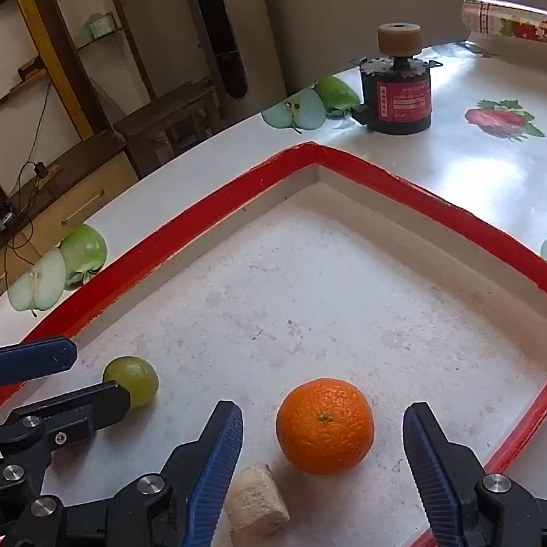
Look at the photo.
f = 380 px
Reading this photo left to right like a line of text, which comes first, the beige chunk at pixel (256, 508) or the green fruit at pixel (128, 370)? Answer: the green fruit
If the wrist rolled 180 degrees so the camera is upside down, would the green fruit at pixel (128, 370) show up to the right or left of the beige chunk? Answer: right
